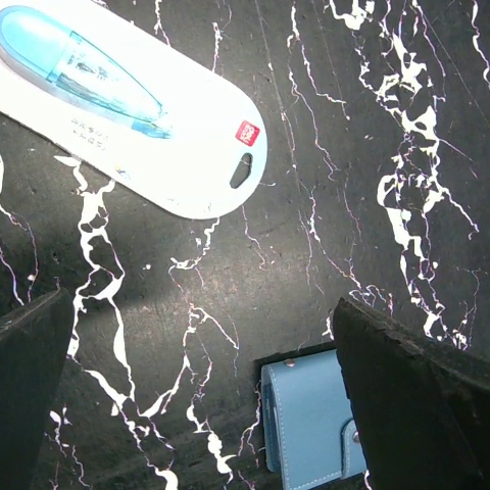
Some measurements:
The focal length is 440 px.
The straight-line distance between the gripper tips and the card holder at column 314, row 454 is 17.3 centimetres.
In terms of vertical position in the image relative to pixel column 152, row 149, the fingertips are further down.
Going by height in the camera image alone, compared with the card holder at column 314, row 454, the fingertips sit higher.
